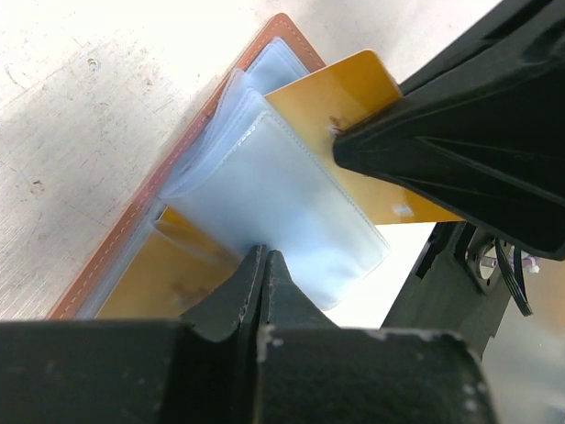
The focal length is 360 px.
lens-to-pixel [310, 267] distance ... 16 centimetres
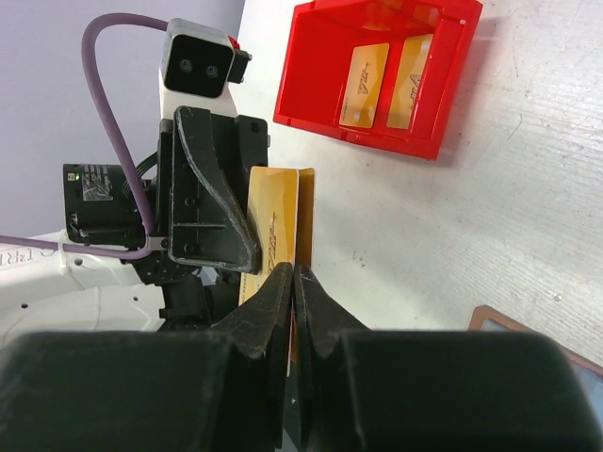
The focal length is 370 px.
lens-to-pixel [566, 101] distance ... 25 centimetres
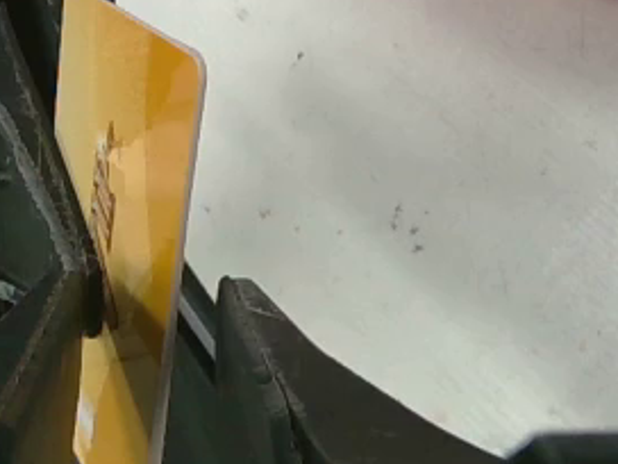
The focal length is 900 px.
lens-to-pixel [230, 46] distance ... 47 centimetres
